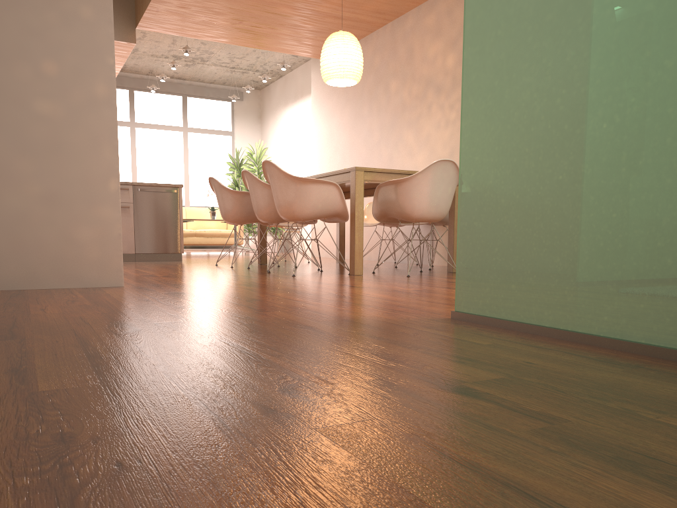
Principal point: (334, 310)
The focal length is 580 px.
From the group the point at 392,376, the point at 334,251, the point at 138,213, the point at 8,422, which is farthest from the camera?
the point at 334,251

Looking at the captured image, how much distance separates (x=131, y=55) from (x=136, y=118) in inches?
57.5

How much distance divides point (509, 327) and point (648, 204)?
560mm

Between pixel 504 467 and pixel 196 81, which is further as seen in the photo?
pixel 196 81

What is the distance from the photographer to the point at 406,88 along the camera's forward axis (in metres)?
6.61

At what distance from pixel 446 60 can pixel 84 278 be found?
4.44 m

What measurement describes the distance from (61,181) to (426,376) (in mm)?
2676

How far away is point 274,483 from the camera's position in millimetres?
673

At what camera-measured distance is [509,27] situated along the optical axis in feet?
5.82

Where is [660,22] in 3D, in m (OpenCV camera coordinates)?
(0.76, -0.67, 1.36)

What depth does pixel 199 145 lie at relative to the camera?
1195 cm

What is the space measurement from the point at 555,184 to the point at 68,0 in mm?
2762

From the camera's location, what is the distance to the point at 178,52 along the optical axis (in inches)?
390

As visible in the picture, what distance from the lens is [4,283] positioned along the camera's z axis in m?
3.06

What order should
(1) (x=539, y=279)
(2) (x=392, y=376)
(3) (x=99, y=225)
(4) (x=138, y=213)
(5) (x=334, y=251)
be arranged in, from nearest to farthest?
(2) (x=392, y=376) → (1) (x=539, y=279) → (3) (x=99, y=225) → (4) (x=138, y=213) → (5) (x=334, y=251)

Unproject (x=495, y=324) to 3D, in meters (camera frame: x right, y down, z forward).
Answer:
(0.52, 0.04, 1.88)

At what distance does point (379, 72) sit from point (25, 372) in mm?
6705

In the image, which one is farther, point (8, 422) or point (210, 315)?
point (210, 315)

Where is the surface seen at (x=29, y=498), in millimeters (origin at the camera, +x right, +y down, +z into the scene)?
(-330, 203, 632)

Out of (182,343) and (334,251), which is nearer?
(182,343)

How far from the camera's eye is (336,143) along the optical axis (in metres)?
8.14

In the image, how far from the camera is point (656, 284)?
4.61 feet

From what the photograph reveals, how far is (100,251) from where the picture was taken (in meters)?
3.26
